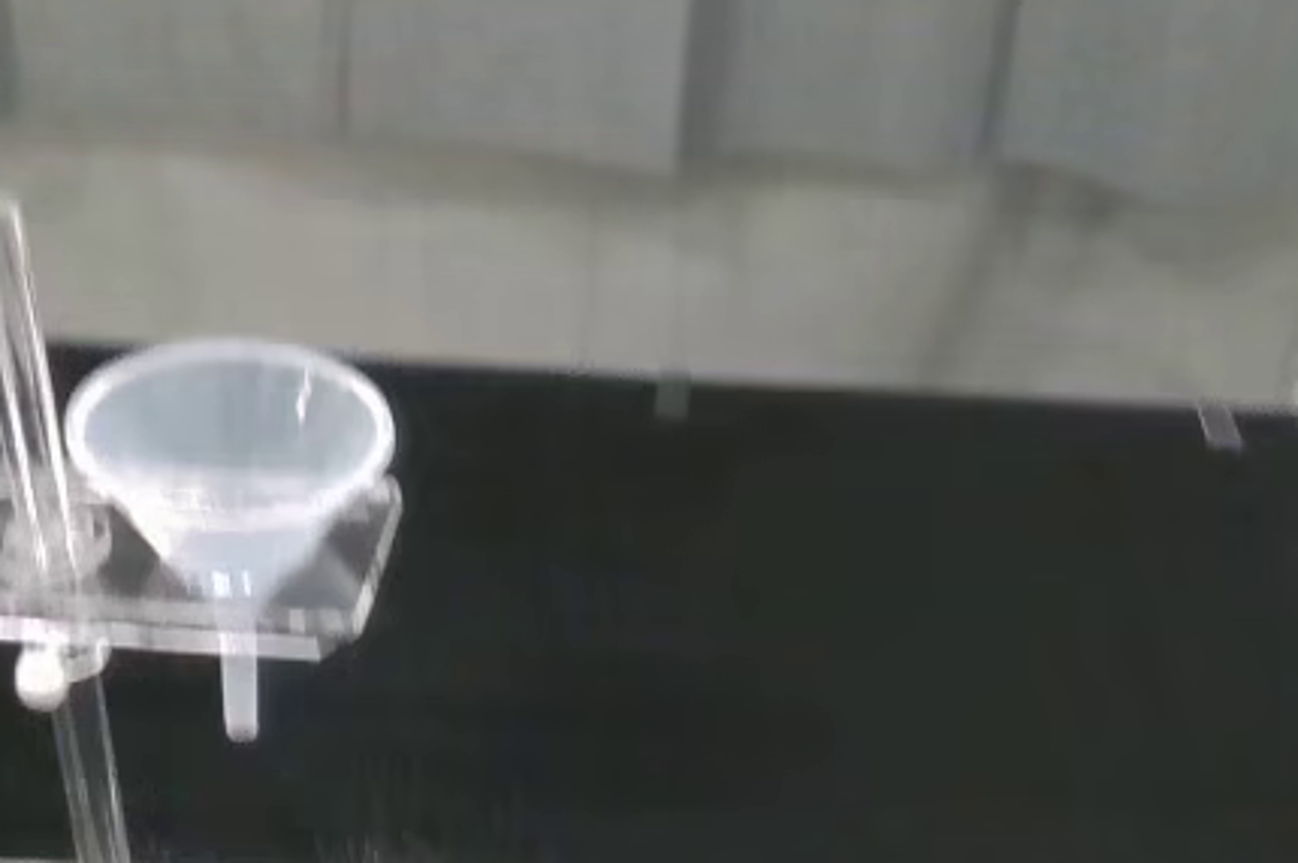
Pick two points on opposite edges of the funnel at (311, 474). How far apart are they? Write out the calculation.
True span ~ 7.3 cm
Edge pixels: (164, 560), (392, 428)
Span in the image = sqrt((392 - 164)**2 + (560 - 428)**2) = 263 px
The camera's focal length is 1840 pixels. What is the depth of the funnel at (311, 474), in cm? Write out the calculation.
Depth = focal length * true span / span in the image = 1840 * 7.3 / 263 = 51.1 cm
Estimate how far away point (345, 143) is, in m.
1.369
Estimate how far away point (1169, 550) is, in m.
0.907
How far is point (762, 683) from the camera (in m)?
0.806
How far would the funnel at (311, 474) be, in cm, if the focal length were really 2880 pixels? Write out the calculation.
Depth = focal length * true span / span in the image = 2880 * 7.3 / 263 = 79.9 cm
